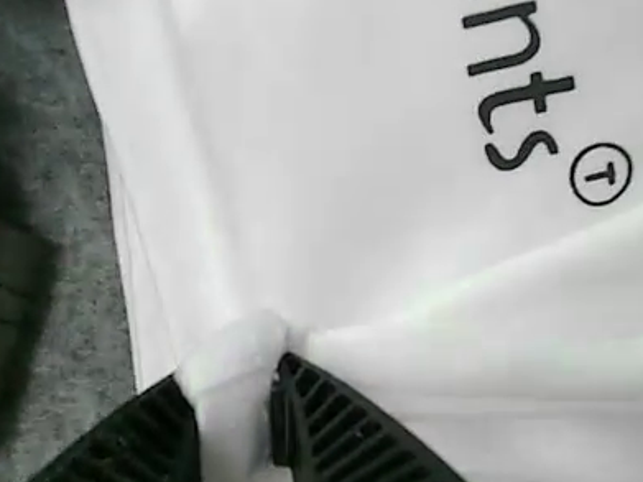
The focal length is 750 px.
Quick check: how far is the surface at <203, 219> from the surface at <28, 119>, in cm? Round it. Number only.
4
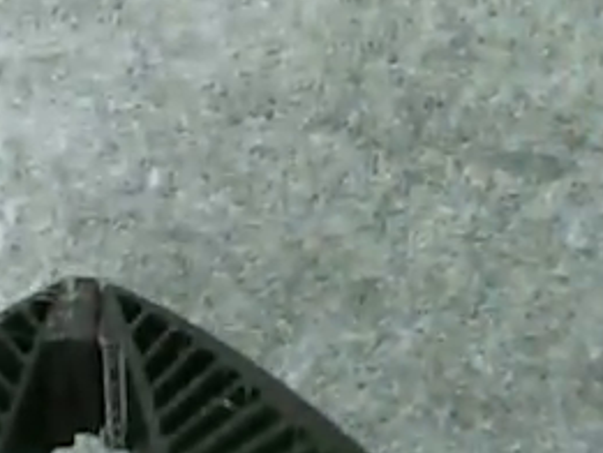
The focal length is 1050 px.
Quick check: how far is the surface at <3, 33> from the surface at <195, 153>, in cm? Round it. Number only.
3
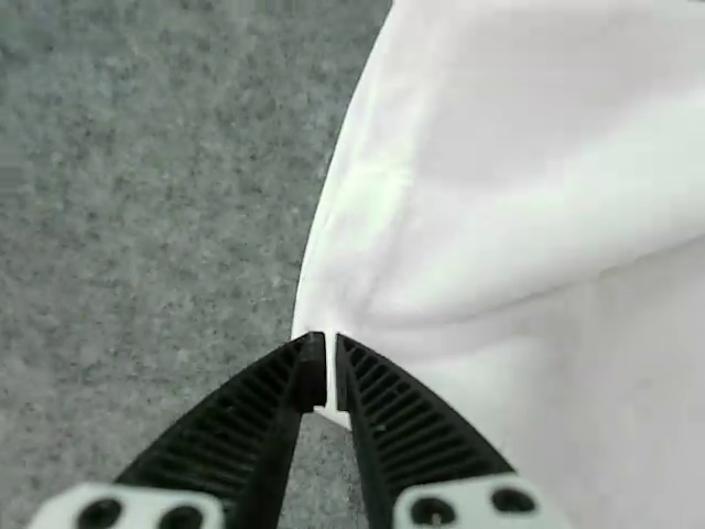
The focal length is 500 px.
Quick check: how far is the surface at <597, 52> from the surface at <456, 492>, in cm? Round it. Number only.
11
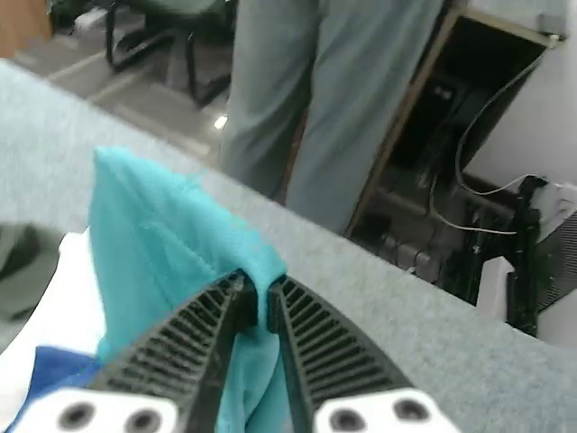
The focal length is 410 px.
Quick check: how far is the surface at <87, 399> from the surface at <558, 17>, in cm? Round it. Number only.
158
